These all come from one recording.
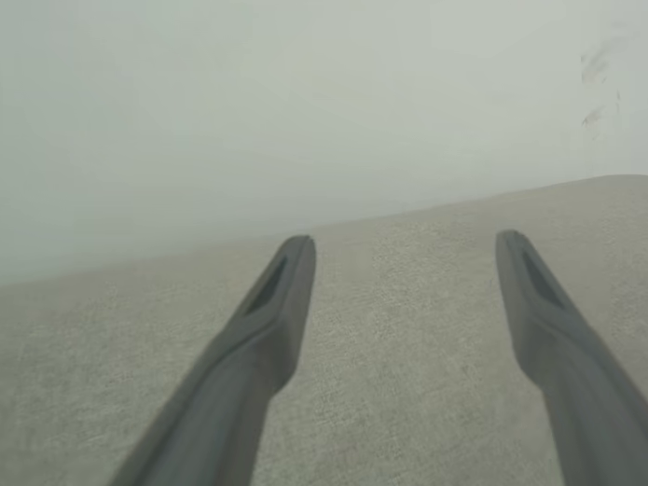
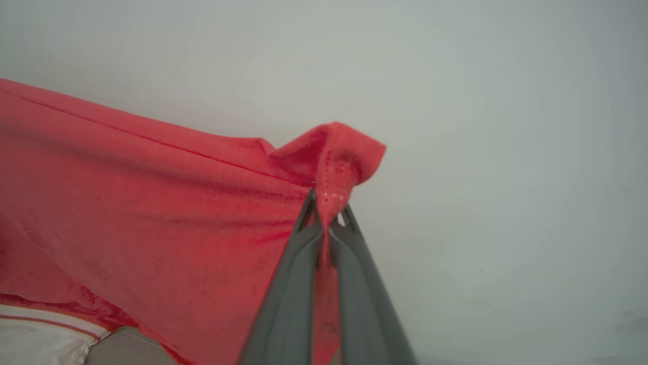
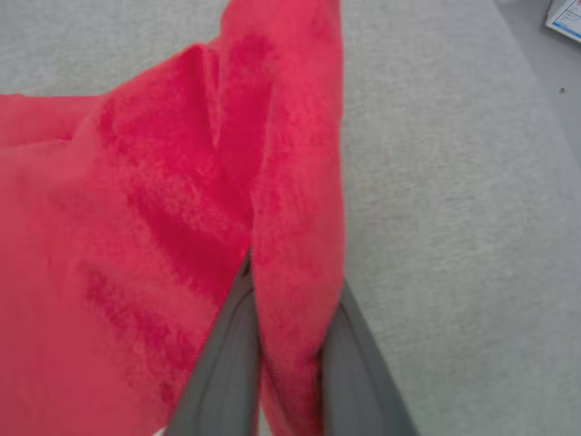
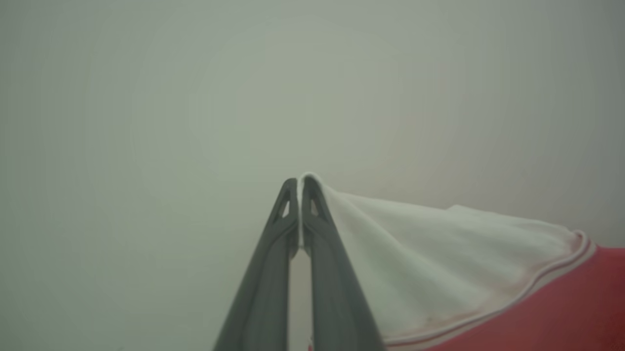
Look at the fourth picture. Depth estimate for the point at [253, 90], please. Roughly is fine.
37 centimetres

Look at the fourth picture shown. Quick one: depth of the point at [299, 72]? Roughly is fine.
38 centimetres

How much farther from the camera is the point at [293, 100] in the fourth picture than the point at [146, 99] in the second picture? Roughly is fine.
14 centimetres

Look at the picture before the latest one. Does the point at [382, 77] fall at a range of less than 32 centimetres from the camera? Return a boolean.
True

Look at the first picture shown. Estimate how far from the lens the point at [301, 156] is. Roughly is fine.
56 centimetres

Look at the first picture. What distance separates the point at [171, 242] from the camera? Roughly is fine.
57 centimetres

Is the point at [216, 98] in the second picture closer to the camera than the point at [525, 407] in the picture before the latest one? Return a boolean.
False

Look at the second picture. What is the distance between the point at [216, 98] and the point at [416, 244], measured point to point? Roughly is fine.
26 centimetres

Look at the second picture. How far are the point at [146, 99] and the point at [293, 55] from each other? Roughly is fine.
17 centimetres

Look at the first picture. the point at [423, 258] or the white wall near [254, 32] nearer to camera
The point at [423, 258]

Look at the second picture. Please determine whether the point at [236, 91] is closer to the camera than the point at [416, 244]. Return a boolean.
True

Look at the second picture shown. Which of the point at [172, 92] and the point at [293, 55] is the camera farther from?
The point at [172, 92]

